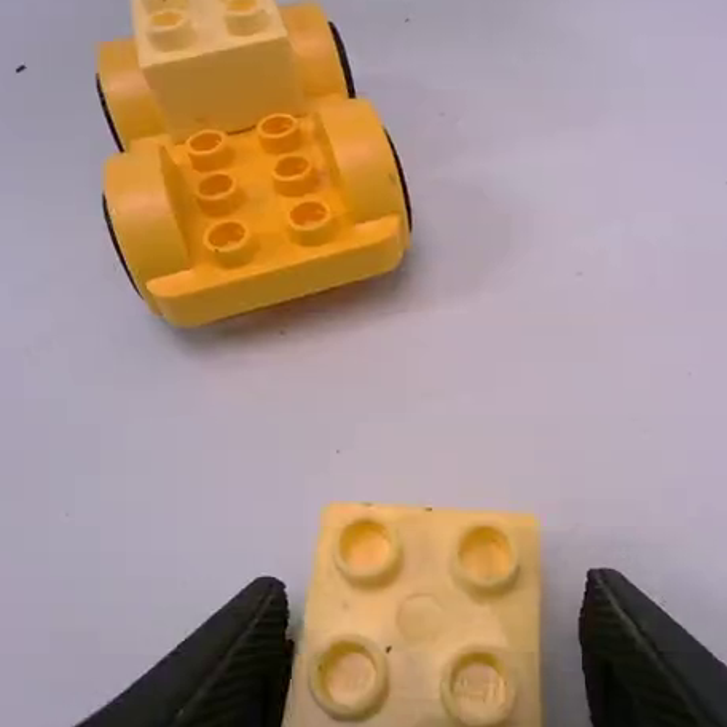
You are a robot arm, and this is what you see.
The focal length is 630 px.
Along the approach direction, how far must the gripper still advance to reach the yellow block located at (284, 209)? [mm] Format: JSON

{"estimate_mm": 60}

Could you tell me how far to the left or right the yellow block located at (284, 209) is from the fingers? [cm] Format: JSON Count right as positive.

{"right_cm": -3.2}

